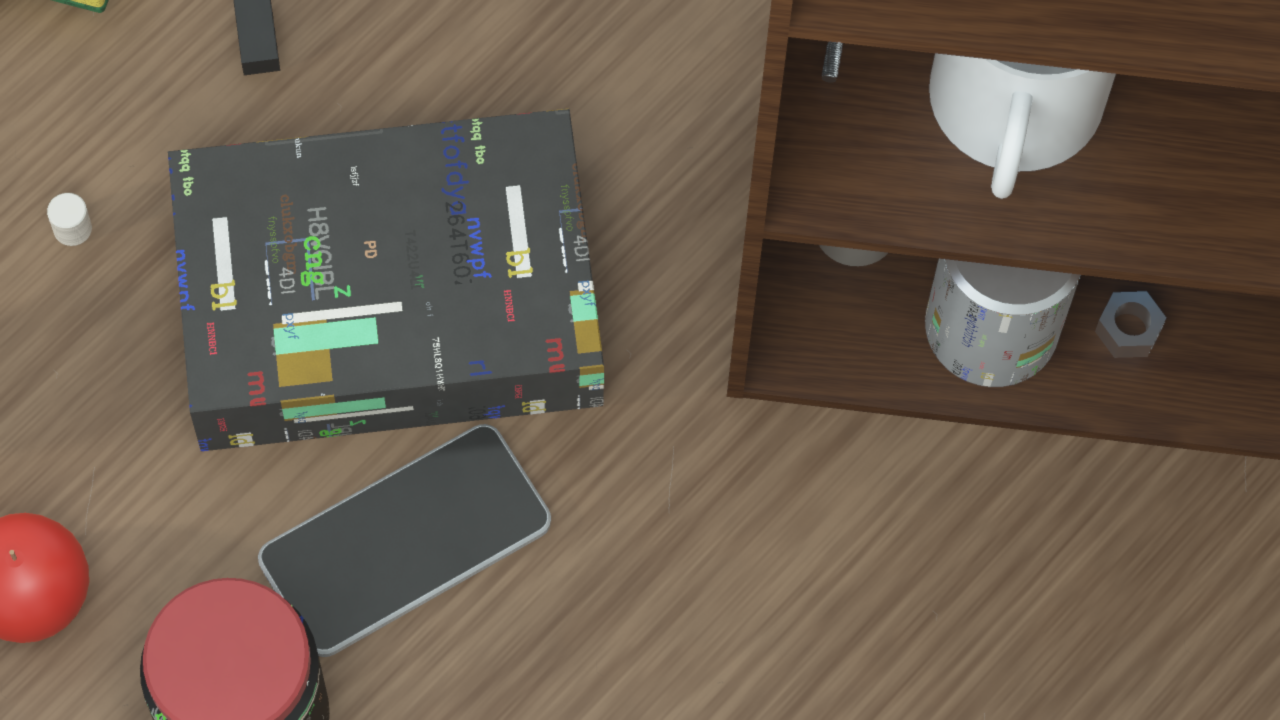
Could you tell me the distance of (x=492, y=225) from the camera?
1871mm

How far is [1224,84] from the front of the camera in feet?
4.91

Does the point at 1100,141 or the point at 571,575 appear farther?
the point at 571,575

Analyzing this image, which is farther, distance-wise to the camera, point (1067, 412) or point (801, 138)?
point (1067, 412)

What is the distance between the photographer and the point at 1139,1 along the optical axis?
4.931ft

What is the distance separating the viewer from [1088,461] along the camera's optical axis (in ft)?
6.20

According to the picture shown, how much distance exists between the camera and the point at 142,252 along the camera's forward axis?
192.6 cm

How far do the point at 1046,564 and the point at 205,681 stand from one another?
1.521 ft

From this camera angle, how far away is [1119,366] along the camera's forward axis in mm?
1901

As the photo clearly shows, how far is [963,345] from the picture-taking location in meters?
1.85

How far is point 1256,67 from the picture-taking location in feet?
4.89

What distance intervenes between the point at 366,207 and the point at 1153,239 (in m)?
0.44

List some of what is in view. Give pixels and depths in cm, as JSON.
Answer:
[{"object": "block", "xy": [256, 36], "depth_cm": 196.0}, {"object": "box", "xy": [384, 280], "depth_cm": 185.7}]

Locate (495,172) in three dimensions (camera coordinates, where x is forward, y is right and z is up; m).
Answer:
(1.883, -0.079, 0.102)

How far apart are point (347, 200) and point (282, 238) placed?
0.04 meters

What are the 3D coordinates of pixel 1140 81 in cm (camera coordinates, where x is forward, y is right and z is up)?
(172.8, 25.1, 13.9)

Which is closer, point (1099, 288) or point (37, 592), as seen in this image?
point (37, 592)

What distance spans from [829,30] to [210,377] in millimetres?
484
